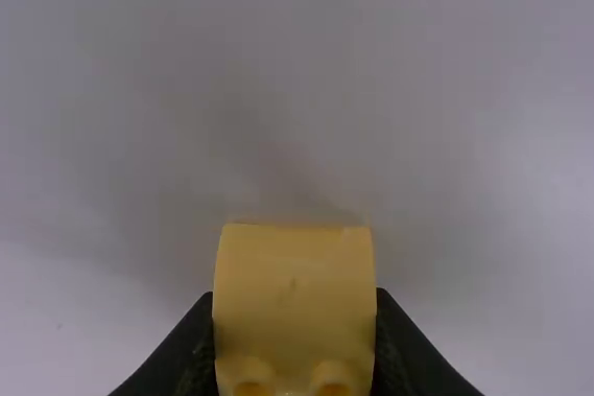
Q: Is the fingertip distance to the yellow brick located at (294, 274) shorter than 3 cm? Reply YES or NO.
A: YES
